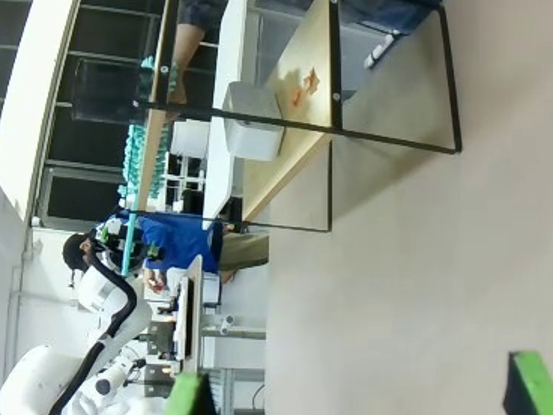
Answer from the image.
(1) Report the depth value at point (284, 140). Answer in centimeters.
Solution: 68.6 centimeters
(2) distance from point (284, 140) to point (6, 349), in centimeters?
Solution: 493.8 centimeters
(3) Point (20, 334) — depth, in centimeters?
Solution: 476.5 centimeters
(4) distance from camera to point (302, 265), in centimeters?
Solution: 111.0 centimeters
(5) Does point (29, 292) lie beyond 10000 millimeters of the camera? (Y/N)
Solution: N
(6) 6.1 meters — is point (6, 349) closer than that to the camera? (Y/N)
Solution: Y
